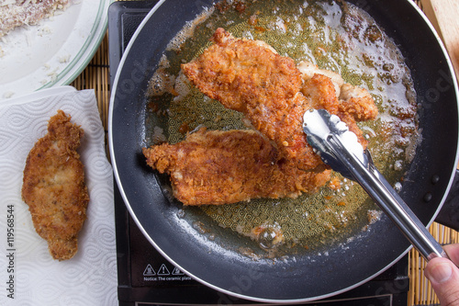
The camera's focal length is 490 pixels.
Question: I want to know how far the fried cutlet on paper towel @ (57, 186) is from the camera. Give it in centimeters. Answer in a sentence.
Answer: From the lens, the fried cutlet on paper towel @ (57, 186) is about 46.0 cm away.

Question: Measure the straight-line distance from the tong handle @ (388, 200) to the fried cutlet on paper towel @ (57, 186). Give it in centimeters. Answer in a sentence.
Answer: Measured in 3D, the distance from the tong handle @ (388, 200) to the fried cutlet on paper towel @ (57, 186) is 30.0 cm.

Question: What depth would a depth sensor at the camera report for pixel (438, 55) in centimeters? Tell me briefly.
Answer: The camera is separated from pixel (438, 55) by 42.4 cm.

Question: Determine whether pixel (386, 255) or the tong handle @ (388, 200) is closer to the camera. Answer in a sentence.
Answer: In the comparison between pixel (386, 255) and the tong handle @ (388, 200), the closer to the camera is the tong handle @ (388, 200).

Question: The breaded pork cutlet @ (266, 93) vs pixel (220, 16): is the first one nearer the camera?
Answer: Yes

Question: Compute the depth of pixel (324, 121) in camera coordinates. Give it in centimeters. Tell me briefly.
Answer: From the lens, pixel (324, 121) is about 37.6 cm away.

